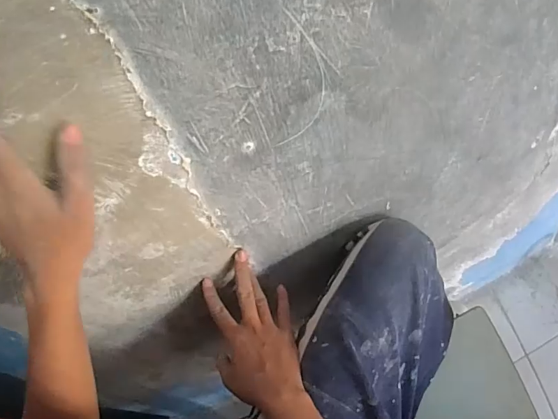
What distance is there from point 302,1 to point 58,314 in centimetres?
31.3

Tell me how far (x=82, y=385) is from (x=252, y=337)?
19.4cm

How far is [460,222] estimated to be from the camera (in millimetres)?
664

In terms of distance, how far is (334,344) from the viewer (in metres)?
0.443

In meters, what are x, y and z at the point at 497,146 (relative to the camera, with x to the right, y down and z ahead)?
(0.299, -0.094, 0.531)

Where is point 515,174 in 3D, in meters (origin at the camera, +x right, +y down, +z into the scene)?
(0.380, -0.069, 0.612)

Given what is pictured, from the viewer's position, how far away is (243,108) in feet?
1.147

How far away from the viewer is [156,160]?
0.354 metres

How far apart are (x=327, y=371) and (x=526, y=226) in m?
0.614

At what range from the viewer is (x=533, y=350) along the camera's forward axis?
0.818 meters

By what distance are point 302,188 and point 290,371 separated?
0.634ft

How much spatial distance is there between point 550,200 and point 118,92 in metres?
0.809

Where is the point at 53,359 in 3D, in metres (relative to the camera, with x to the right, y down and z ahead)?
(-0.192, 0.126, 0.316)

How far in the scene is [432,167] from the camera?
1.695 feet

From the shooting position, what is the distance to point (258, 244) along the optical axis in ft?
1.661

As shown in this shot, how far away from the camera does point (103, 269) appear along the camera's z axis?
1.435 ft

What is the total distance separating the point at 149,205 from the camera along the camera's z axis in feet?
1.285
